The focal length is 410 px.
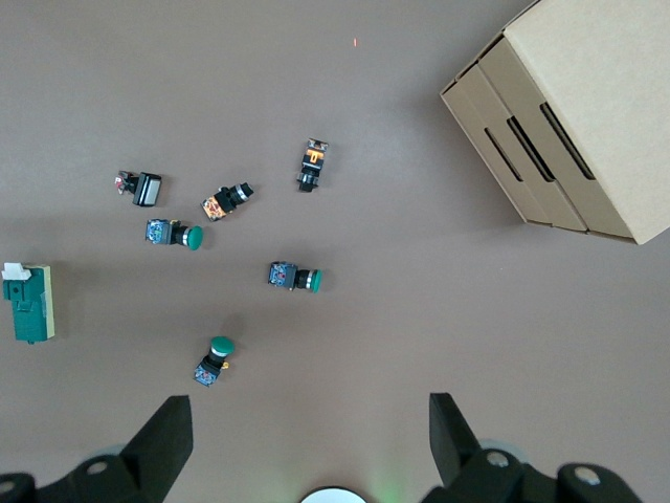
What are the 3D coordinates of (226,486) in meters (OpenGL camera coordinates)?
(-0.199, -0.418, -0.720)

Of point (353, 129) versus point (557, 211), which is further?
point (353, 129)

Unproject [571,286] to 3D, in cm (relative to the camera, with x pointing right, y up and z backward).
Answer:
(37.8, -5.4, -65.1)

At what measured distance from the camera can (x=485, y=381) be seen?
68.1cm

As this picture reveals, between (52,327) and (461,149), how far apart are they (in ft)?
2.38

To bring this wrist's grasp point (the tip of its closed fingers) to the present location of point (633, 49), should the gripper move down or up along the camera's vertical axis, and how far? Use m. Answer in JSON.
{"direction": "up", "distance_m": 0.242}

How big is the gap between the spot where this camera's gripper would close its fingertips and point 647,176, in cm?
39.4

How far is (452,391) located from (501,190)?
342 mm

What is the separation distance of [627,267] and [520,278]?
172 millimetres

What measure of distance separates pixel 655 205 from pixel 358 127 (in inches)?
15.25

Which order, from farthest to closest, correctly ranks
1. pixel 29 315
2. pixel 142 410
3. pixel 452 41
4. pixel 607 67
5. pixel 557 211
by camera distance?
1. pixel 142 410
2. pixel 29 315
3. pixel 452 41
4. pixel 557 211
5. pixel 607 67

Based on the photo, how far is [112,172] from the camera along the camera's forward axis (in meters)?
0.63

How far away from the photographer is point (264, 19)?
593 mm

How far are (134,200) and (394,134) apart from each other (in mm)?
406

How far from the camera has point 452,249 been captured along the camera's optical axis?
64.5cm

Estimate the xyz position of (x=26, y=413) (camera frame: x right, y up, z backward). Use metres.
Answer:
(-0.544, -0.280, -0.702)

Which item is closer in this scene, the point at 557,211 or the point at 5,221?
the point at 557,211

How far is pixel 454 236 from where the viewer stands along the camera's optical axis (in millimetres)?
642

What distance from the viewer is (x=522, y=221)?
63.6 centimetres

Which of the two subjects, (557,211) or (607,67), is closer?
(607,67)

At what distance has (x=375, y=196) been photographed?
2.078ft

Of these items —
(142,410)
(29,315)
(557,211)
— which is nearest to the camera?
(557,211)

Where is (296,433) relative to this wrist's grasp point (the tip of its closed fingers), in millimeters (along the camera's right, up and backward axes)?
(-60, -253, -537)

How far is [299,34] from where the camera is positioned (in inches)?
23.45

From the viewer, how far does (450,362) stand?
2.218 ft

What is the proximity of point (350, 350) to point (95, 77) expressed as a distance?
1.912 ft

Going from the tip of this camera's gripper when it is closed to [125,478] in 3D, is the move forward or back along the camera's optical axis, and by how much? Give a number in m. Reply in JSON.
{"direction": "back", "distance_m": 0.065}
